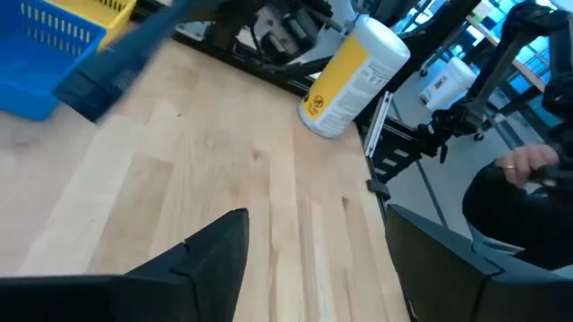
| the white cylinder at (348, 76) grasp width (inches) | 4.0 |
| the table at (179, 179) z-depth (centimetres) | 36.7 |
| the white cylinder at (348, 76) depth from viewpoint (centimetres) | 50.2 |
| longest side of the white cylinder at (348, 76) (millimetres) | 222 |
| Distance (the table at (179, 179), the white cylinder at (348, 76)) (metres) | 0.326 |
